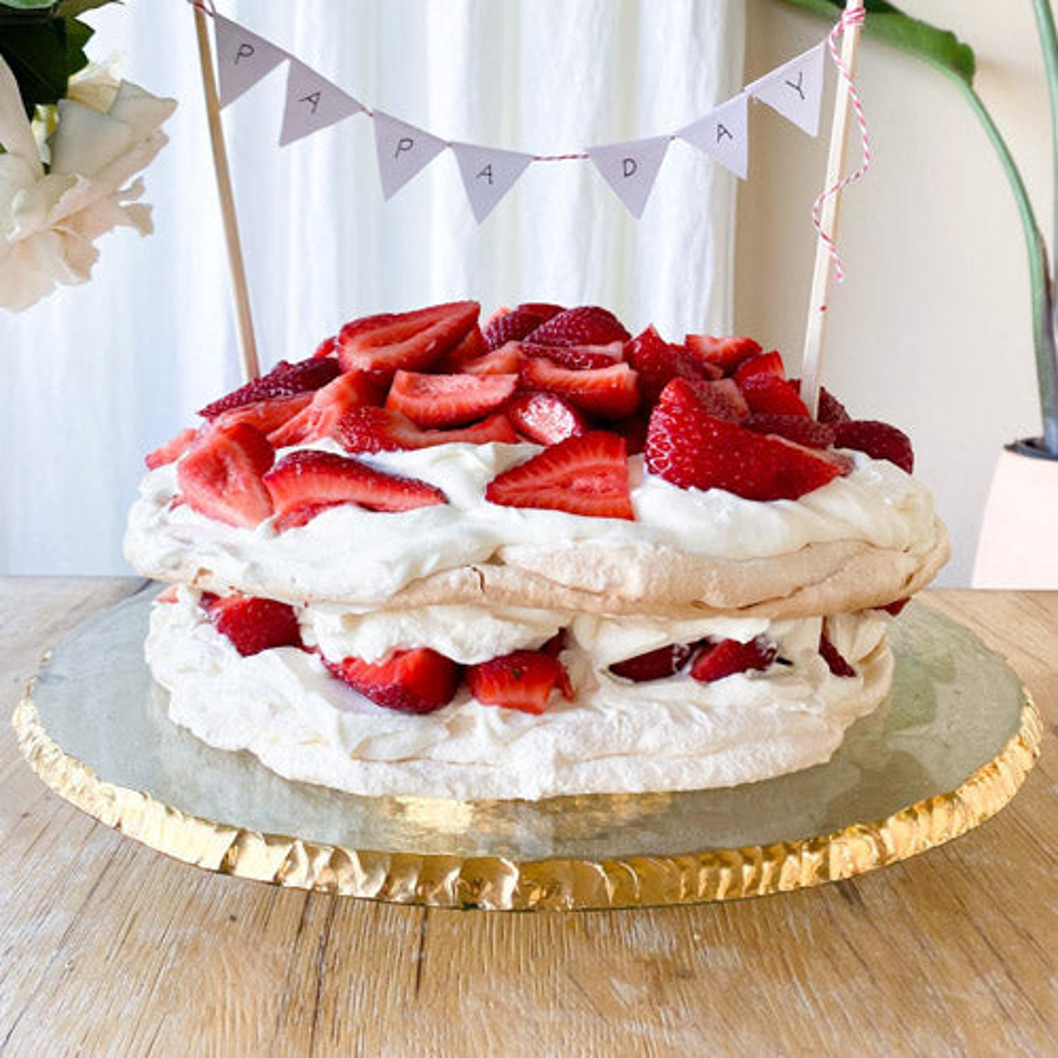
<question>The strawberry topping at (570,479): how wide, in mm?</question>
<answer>20 millimetres</answer>
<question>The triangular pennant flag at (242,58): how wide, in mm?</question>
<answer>22 millimetres</answer>
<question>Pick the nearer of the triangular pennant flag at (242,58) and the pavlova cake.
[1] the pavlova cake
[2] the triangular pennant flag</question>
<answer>[1] the pavlova cake</answer>
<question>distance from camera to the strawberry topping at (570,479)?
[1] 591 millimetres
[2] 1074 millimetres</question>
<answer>[1] 591 millimetres</answer>
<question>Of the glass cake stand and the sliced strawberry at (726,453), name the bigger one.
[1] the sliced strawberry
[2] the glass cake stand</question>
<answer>[2] the glass cake stand</answer>
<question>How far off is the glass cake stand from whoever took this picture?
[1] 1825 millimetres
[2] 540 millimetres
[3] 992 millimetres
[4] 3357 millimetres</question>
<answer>[2] 540 millimetres</answer>
